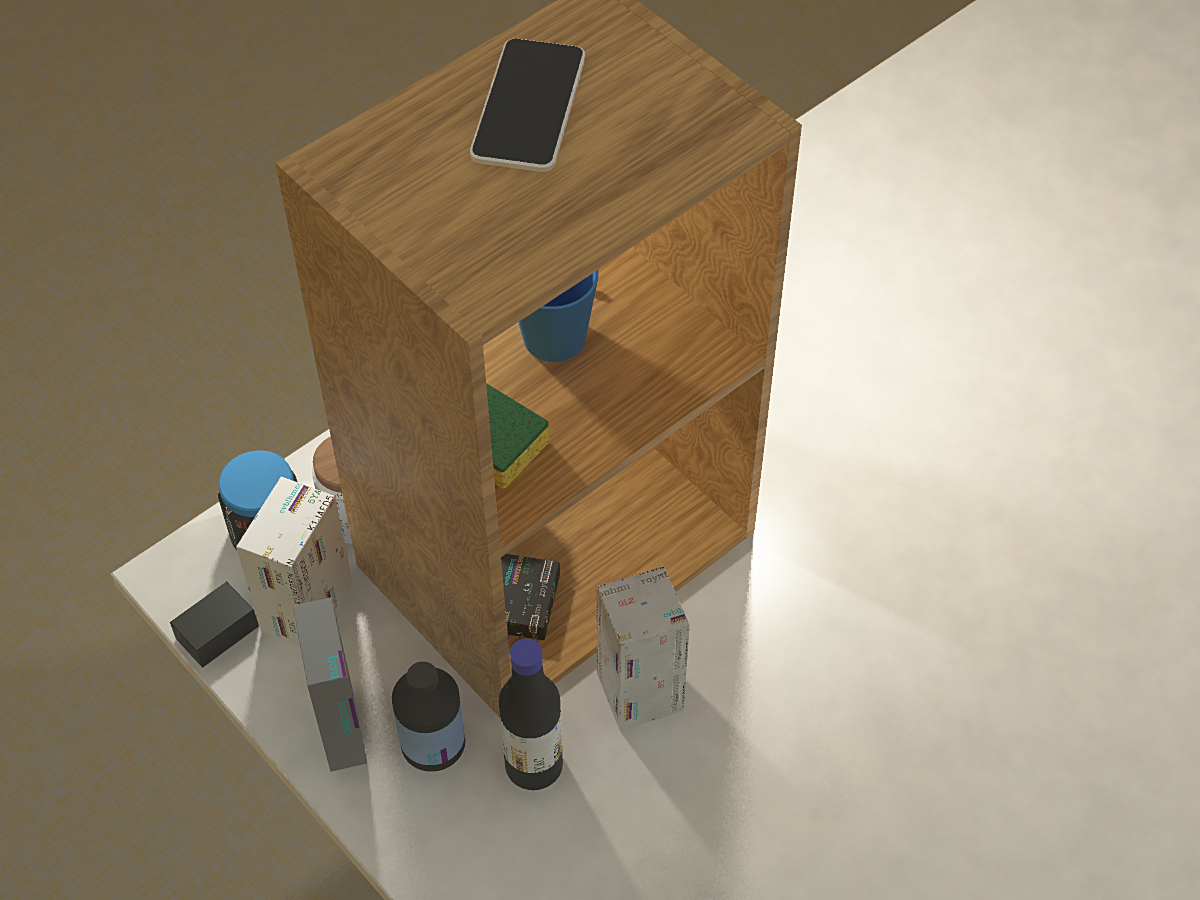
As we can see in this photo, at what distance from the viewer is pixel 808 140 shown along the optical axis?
8.065ft

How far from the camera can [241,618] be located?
1993 millimetres

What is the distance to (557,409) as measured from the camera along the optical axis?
179.8cm

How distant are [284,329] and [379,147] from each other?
159.6cm

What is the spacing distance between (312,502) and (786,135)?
0.65 meters

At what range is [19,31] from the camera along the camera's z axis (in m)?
3.56

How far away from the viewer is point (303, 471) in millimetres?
2149

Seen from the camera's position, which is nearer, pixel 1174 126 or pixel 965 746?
pixel 965 746

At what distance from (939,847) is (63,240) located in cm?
202.2

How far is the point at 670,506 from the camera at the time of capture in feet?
6.90

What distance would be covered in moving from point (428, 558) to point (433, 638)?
0.17 m

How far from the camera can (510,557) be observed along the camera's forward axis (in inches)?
80.01

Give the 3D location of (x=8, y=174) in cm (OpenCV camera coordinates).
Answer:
(-105.8, -49.3, 334.3)

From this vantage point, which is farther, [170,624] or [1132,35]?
[1132,35]

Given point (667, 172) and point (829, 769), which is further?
point (829, 769)

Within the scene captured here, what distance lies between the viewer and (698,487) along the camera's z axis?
6.940 feet

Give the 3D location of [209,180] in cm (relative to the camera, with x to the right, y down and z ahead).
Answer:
(-69.6, -48.0, 333.3)
